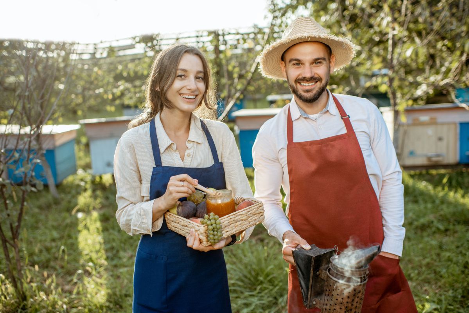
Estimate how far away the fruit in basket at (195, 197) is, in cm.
195.2
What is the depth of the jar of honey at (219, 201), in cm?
184.5
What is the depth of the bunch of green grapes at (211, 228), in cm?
173.1
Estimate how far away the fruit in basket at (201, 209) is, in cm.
190.8
